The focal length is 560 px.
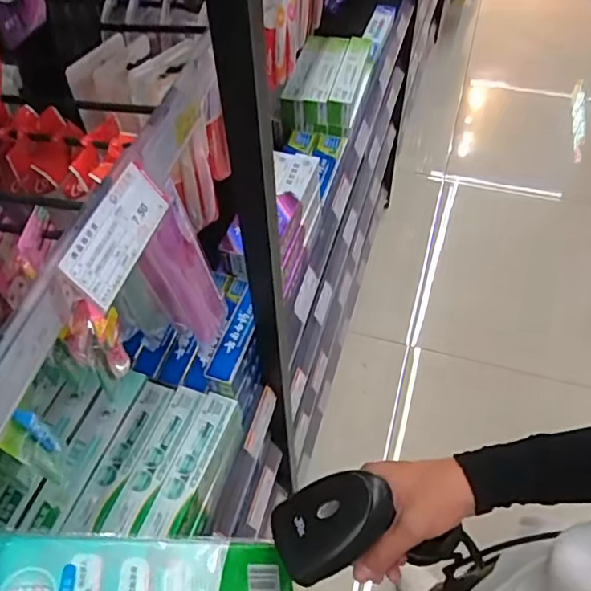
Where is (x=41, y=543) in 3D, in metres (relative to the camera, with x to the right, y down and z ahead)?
(-0.170, 0.166, 0.372)

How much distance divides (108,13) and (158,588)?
53.0 centimetres

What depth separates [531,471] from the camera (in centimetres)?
44.0

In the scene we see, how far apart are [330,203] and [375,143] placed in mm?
410

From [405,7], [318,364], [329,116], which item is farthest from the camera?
[405,7]

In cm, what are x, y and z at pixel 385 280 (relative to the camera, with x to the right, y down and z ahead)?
(38.1, -6.3, 236.8)

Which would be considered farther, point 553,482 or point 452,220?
point 452,220

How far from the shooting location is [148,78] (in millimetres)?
455

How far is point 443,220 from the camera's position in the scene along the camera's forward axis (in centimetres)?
210.4

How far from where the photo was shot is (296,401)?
1.065 metres

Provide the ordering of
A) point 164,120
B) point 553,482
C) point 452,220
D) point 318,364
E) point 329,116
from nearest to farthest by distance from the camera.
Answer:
point 164,120, point 553,482, point 329,116, point 318,364, point 452,220

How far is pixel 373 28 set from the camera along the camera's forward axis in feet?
4.019

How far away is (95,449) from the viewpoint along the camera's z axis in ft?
2.122

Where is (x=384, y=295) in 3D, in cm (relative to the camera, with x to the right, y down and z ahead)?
(38.1, 0.2, 239.1)

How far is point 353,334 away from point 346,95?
869 millimetres

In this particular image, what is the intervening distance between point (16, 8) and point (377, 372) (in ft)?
5.015

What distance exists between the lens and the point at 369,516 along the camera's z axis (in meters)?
0.406

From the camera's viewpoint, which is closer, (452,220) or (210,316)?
(210,316)

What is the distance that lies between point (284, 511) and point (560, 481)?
217 millimetres

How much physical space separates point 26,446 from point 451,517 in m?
0.326

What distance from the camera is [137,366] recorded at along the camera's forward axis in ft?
2.285

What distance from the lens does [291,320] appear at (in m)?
0.864

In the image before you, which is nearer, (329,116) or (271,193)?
(271,193)
